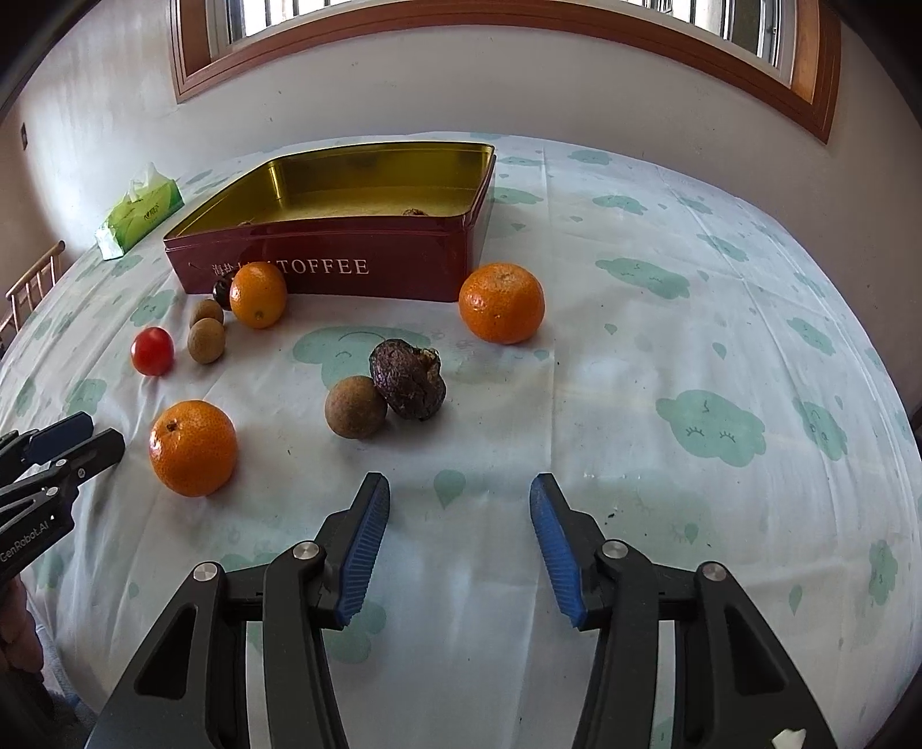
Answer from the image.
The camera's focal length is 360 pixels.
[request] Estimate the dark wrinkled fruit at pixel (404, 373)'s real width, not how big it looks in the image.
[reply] 24 millimetres
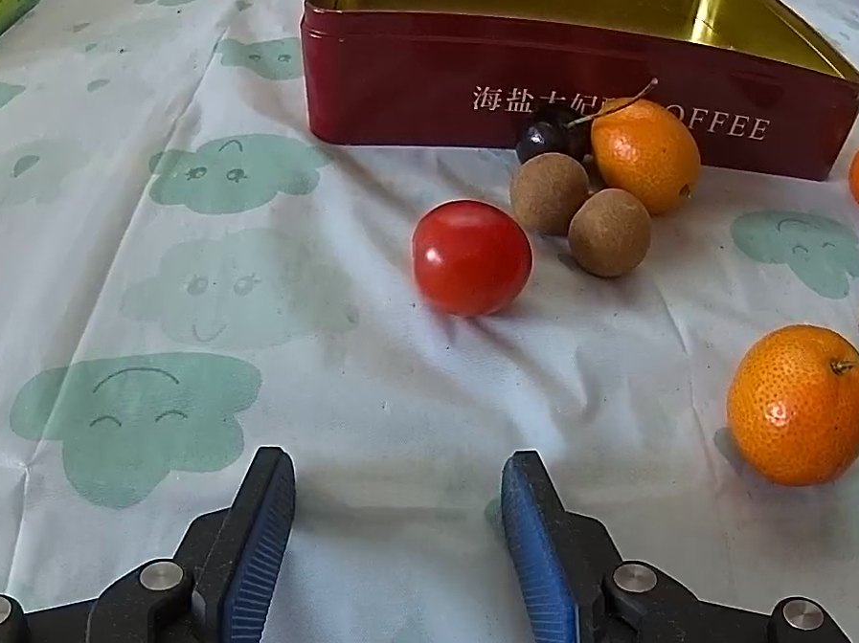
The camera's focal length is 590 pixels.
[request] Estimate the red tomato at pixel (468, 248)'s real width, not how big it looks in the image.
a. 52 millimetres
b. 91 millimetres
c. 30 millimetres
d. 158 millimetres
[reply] c. 30 millimetres
